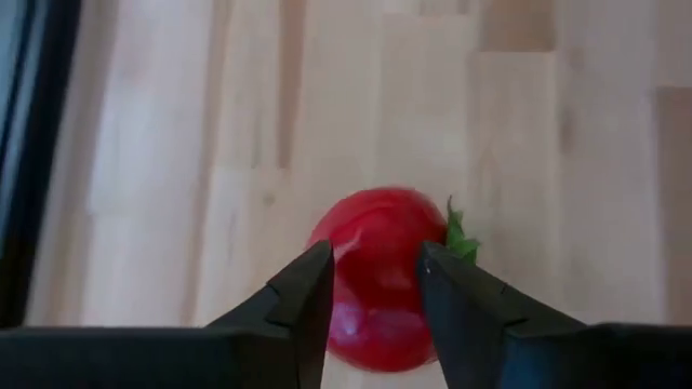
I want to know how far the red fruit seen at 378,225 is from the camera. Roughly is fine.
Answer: 4 in.
